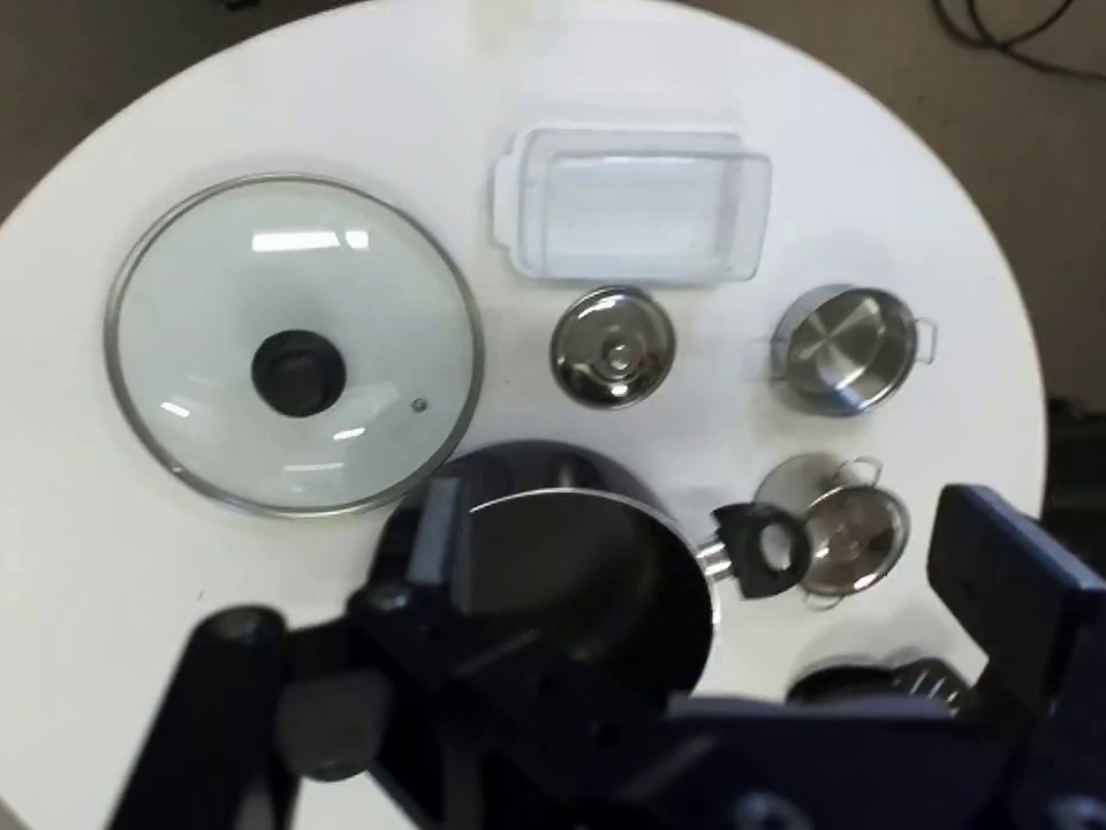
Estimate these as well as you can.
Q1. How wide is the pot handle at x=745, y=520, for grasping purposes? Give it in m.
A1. 0.066 m

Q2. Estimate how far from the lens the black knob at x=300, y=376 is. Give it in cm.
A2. 51.7 cm

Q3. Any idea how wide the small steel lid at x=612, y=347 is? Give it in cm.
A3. 8.9 cm

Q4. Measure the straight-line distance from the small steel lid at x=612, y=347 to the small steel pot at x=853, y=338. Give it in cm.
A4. 15.9 cm

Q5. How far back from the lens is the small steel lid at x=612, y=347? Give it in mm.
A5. 581 mm

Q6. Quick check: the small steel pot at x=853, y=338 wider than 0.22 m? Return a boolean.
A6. false

